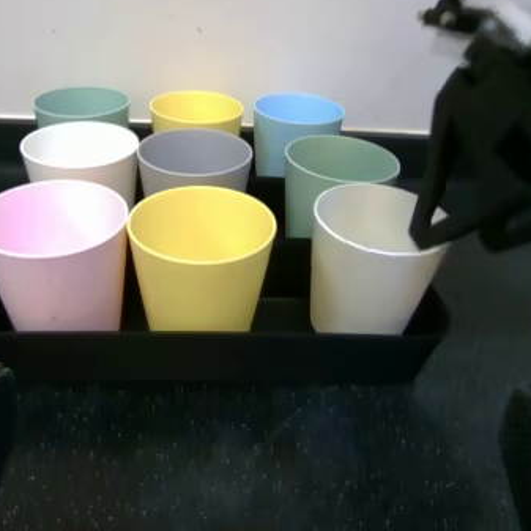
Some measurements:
If a finger tracing straight across the picture must touch the pink cup at (46,226) before the yellow cup at (200,226), does it start from the right or left? Answer: left
Of the two ends of the x-interval covering the pink cup at (46,226) and the yellow cup at (200,226), which, right or left, is set by the yellow cup at (200,226)? Answer: right
